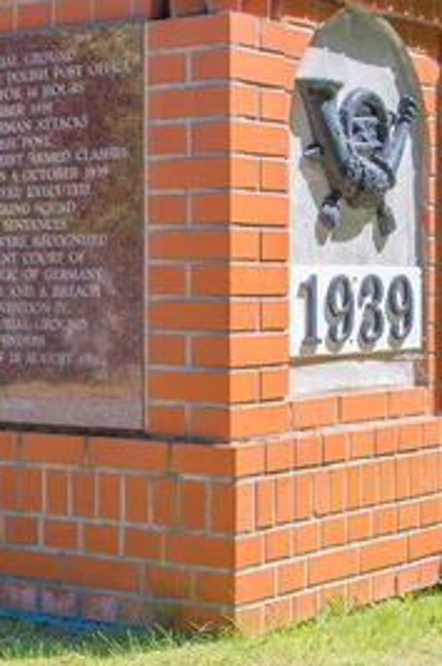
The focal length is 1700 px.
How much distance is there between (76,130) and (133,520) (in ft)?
5.03

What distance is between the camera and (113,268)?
6.56 metres

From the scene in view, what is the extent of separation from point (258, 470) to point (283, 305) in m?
0.66

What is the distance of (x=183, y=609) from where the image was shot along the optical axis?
21.0 ft

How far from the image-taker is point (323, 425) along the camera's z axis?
685 cm

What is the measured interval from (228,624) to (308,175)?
1.79 metres

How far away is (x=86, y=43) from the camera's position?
660 centimetres

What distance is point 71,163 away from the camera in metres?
6.66

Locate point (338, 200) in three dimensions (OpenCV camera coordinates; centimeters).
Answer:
(48, -54, 693)

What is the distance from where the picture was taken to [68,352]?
22.0 ft

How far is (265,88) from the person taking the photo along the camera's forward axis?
645 centimetres

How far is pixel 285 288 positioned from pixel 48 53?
133 cm

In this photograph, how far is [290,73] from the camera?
6583 millimetres

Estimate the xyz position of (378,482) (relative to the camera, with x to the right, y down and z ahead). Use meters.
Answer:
(0.66, 0.63, 7.16)

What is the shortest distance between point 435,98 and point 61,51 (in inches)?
74.1

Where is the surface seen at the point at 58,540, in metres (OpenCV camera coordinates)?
(-0.64, 0.82, 6.72)

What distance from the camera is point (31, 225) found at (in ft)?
22.2

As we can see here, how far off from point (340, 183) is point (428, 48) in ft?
3.53
